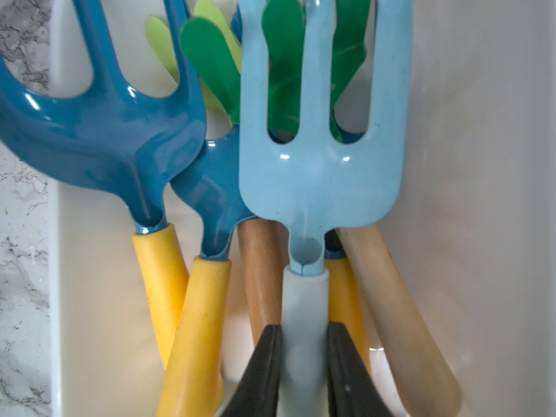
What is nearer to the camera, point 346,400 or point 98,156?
point 346,400

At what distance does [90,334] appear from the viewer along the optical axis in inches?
4.06

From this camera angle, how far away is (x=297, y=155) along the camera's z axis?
8.4cm

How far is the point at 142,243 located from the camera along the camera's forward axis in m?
0.102

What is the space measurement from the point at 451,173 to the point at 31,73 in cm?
30.1

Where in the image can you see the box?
(486, 217)

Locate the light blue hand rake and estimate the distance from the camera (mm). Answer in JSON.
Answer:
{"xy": [318, 173], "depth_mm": 82}

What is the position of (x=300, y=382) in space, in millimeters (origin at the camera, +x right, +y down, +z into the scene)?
(8, 52, 75)

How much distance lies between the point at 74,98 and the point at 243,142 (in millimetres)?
70

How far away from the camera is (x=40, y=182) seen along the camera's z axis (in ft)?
0.648

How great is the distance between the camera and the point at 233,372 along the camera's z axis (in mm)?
146

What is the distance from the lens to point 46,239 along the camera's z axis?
0.197 meters

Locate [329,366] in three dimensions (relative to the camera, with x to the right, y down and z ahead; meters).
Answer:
(0.017, 0.048, 0.076)

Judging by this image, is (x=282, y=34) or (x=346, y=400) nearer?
(x=346, y=400)

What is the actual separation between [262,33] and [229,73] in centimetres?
1.8

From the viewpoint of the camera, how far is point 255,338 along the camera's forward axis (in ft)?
0.335

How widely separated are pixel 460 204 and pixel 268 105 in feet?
0.326

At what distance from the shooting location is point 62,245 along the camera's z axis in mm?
98

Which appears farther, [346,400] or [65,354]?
[65,354]
